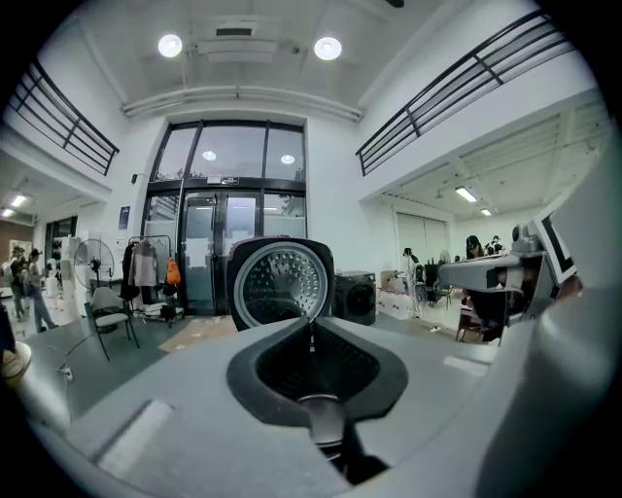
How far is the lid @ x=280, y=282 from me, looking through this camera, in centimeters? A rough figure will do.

32 centimeters.

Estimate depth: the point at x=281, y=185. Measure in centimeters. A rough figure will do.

284 centimeters.

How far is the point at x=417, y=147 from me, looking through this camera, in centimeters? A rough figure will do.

160 centimeters.

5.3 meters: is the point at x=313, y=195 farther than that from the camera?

No.

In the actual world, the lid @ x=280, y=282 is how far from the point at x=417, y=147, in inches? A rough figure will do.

101 inches.

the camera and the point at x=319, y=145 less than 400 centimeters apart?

Yes.

